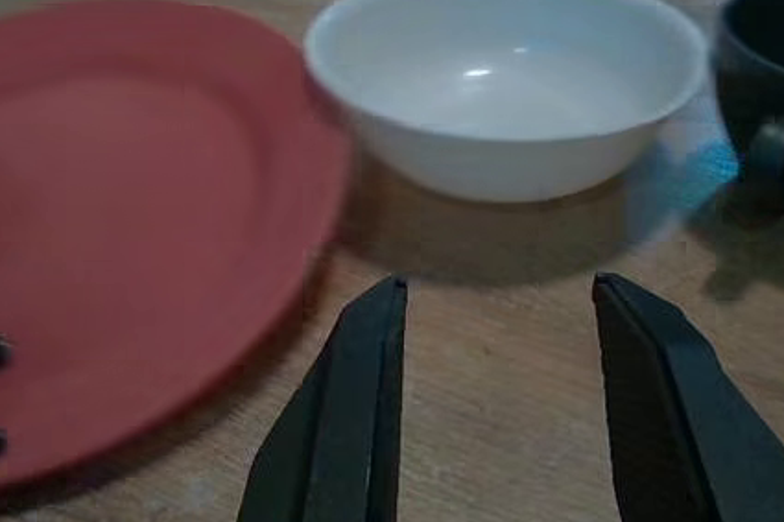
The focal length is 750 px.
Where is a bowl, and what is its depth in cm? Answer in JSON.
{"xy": [504, 83], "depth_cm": 33.2}
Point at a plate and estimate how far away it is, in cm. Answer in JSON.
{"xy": [102, 183], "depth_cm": 28.5}
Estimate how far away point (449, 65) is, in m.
0.333
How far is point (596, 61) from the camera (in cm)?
32.9
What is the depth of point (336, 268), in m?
0.243
